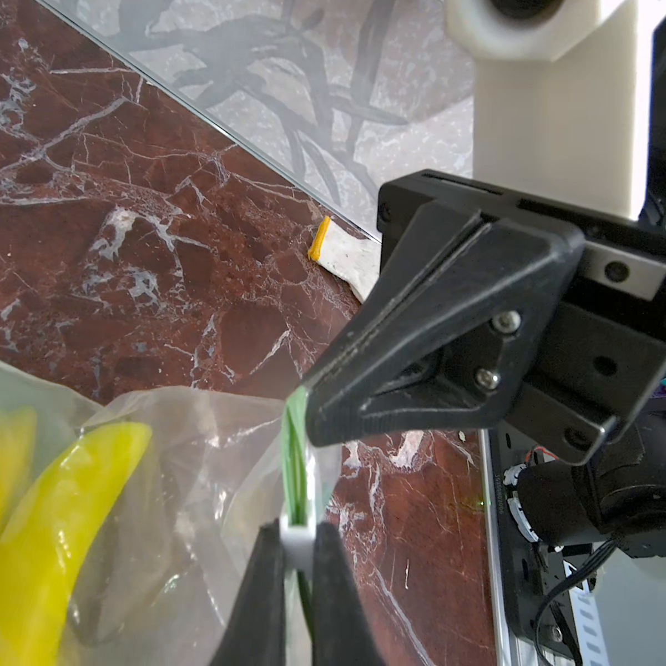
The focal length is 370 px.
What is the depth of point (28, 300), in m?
0.23
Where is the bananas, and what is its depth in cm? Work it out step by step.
Position in the image: (46, 519)
Edges: (6, 525), (85, 558)
Span in pixels = sqrt((85 - 6)^2 + (558 - 525)^2) = 86 px
Actual span ≈ 3.2 cm
Distance from the camera = focal length * actual span / span in pixels = 370 * 3.2 / 86 = 13.8 cm
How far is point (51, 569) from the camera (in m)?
0.14
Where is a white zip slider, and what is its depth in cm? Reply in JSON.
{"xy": [296, 540], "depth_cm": 8.6}
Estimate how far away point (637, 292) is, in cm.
10.1
